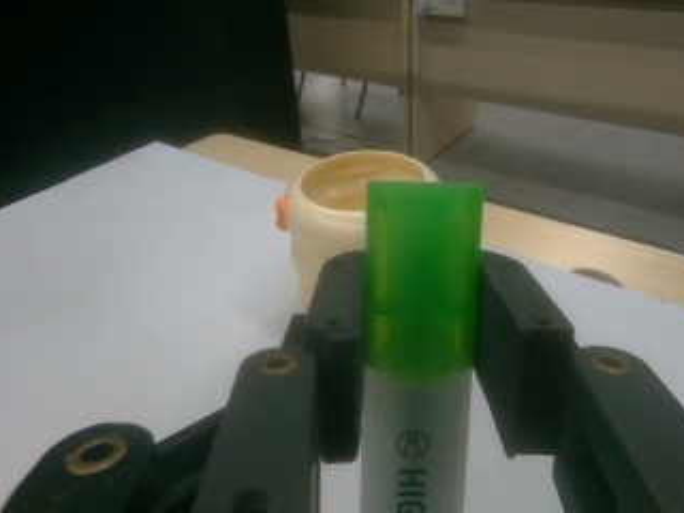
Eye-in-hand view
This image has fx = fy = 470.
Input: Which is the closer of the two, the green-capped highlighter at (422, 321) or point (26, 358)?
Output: the green-capped highlighter at (422, 321)
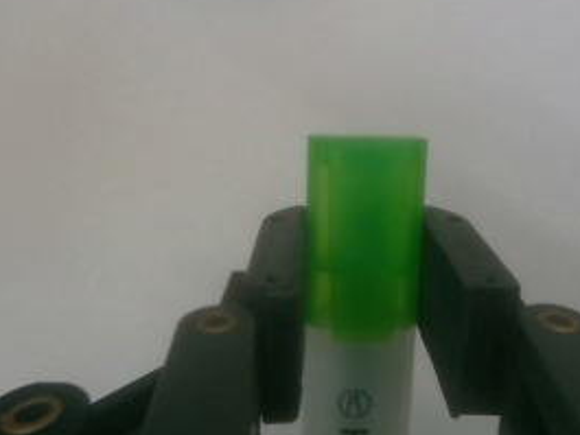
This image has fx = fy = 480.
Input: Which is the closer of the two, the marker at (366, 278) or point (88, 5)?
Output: the marker at (366, 278)
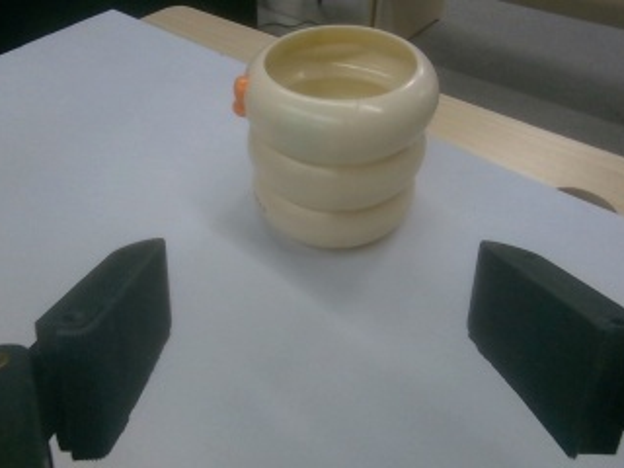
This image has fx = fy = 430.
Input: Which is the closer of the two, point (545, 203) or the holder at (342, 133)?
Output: the holder at (342, 133)
